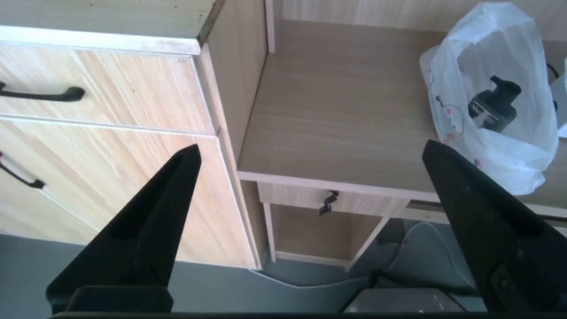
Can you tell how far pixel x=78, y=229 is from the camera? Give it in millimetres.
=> The camera is 898 mm from pixel x=78, y=229.
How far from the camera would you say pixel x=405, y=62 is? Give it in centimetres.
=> It's about 68.1 cm away.
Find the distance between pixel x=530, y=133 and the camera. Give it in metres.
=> Maybe 0.480 m.
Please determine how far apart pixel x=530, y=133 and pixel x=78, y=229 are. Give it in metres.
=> approx 1.124 m
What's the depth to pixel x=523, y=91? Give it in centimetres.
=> It's 51.8 cm away.
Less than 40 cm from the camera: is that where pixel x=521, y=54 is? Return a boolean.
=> False
